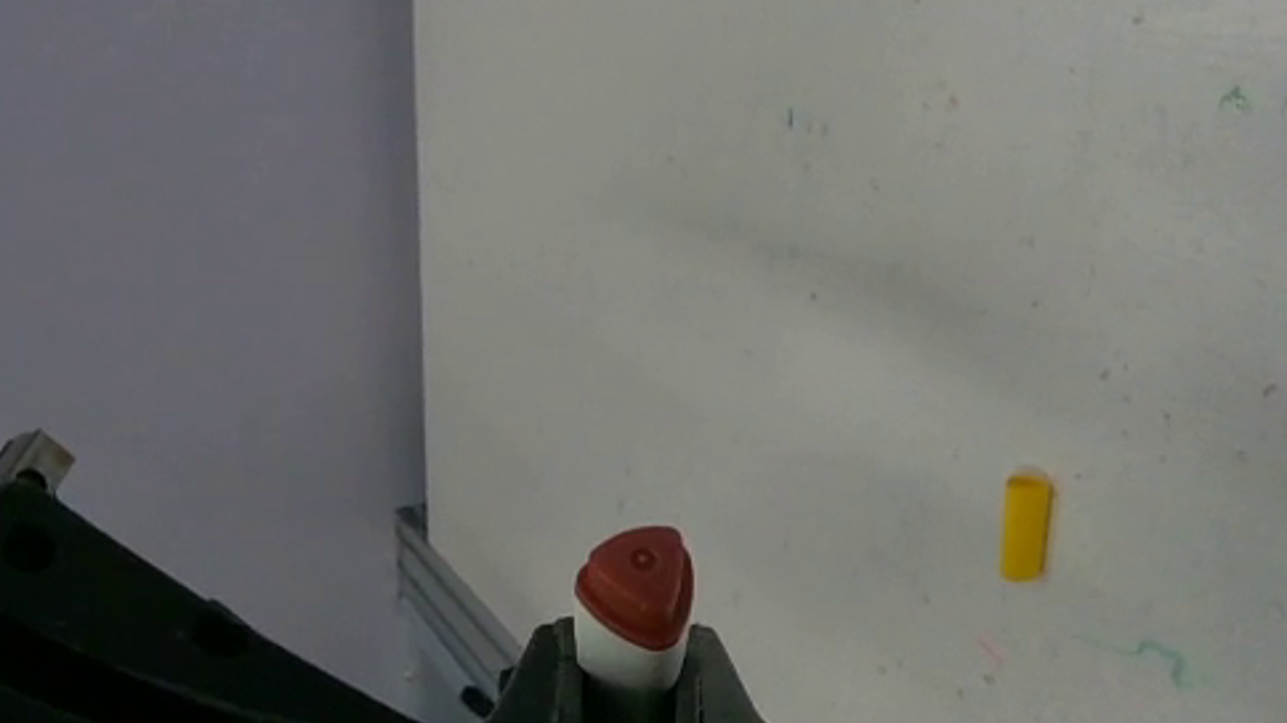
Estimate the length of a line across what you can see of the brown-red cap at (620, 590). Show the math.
Real size ≈ 1.3 cm
Opposite edges: (578, 590), (692, 590)
Size in pixels = 692 - 578 = 114 px
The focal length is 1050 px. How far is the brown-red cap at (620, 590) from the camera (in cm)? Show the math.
Distance from the camera = focal length * real size / size in pixels = 1050 * 1.3 / 114 = 12.0 cm
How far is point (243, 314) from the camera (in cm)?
68.5
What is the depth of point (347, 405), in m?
0.75
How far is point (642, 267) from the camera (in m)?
0.48
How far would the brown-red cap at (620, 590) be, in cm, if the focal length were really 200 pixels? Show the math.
Distance from the camera = focal length * real size / size in pixels = 200 * 1.3 / 114 = 2.3 cm
